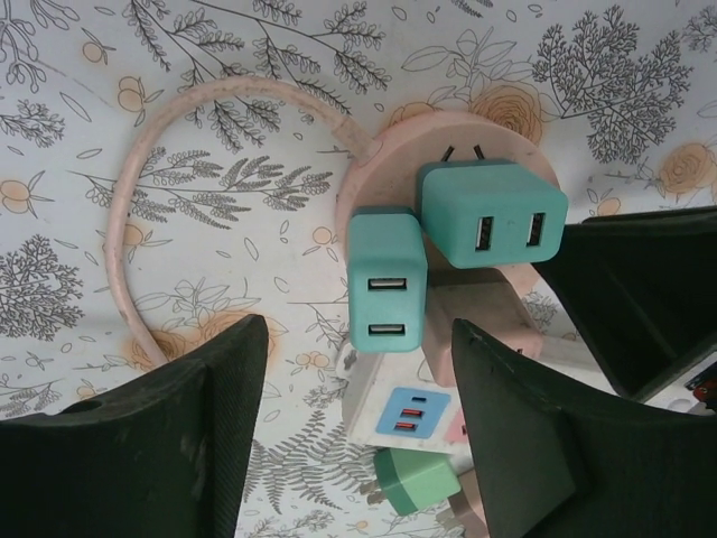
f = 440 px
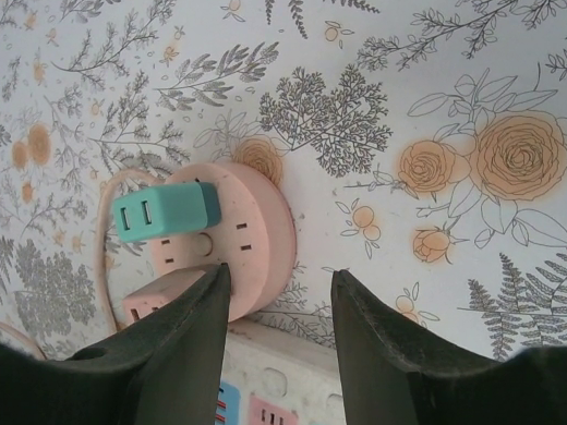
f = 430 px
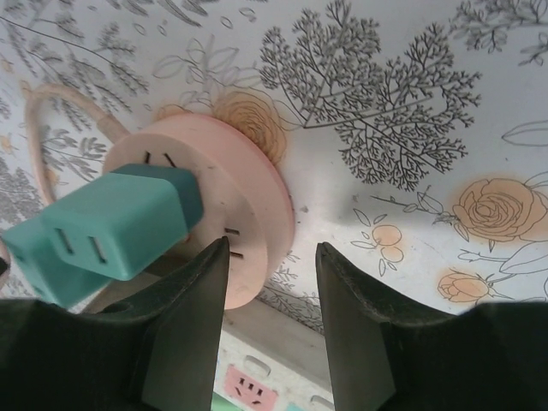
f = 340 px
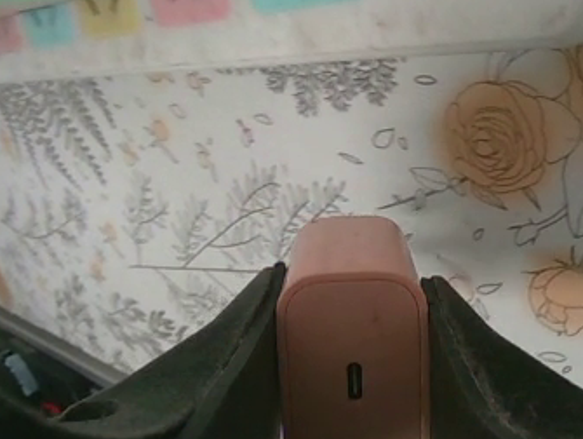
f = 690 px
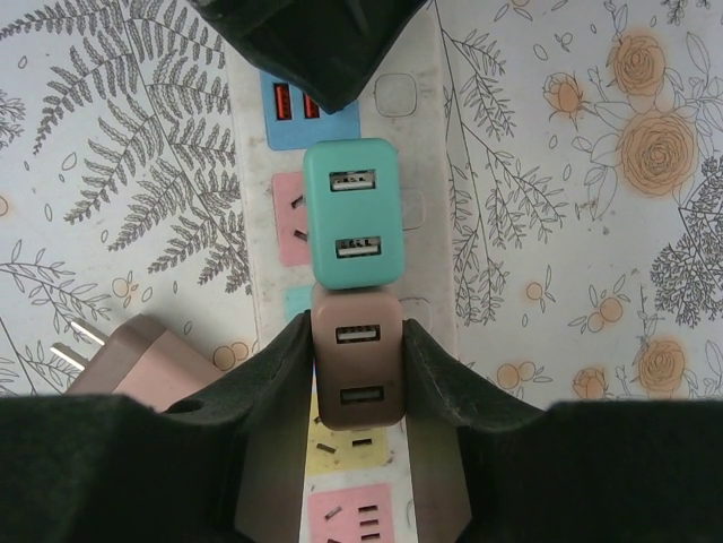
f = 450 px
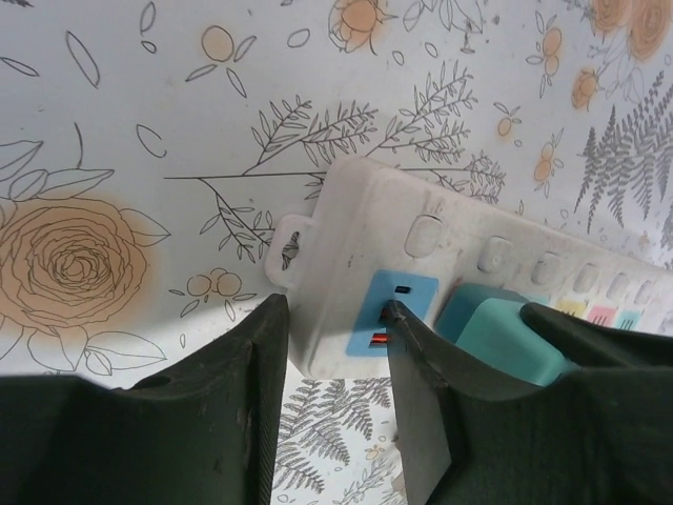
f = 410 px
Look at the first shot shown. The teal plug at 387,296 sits 14 centimeters from the camera.
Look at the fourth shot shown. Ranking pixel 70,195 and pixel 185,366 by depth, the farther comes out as pixel 70,195.
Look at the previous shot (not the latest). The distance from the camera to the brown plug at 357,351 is 12 centimeters.
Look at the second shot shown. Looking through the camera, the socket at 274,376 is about 24 centimeters away.
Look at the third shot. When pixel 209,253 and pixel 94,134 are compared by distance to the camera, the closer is pixel 209,253.
